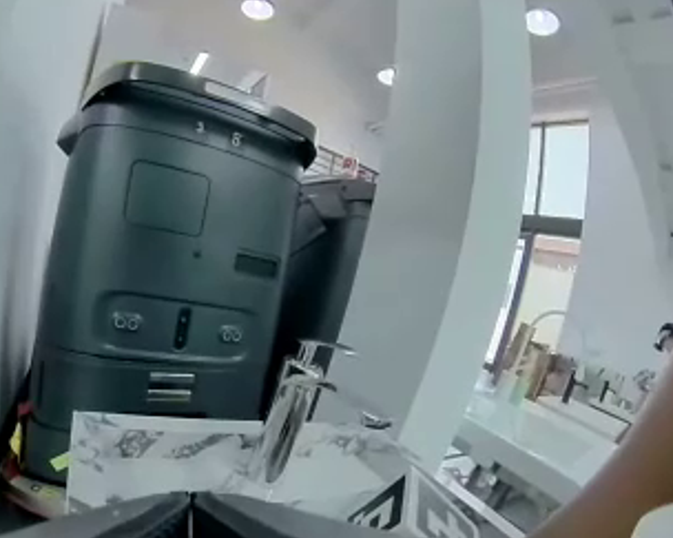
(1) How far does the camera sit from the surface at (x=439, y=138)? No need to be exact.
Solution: Estimated at 27 inches.
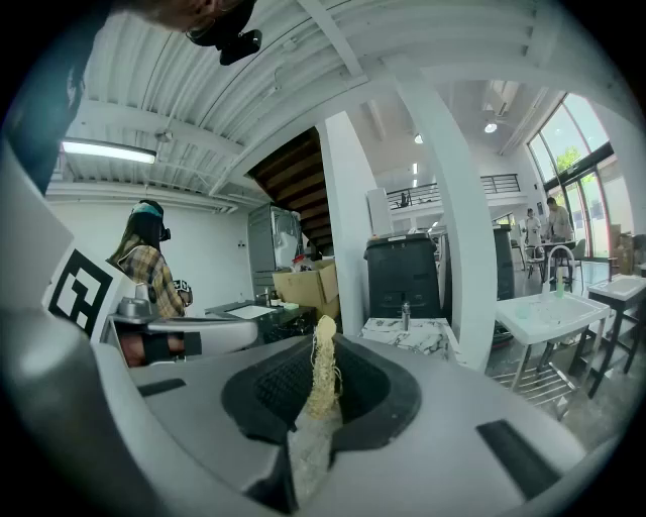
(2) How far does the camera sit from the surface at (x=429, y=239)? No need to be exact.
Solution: Estimated at 40 inches.
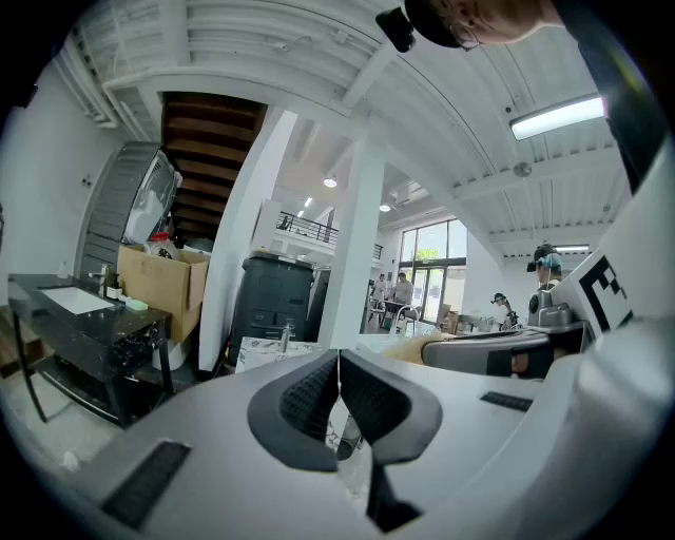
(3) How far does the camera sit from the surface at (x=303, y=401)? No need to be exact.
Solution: Estimated at 3 inches.
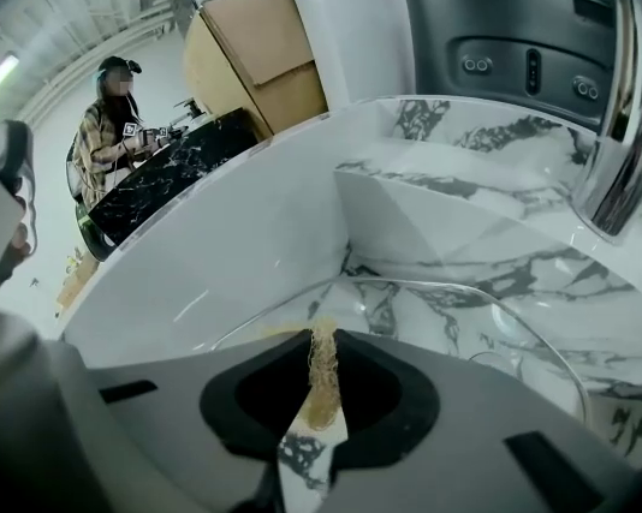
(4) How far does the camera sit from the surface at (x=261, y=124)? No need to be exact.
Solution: Estimated at 16 inches.
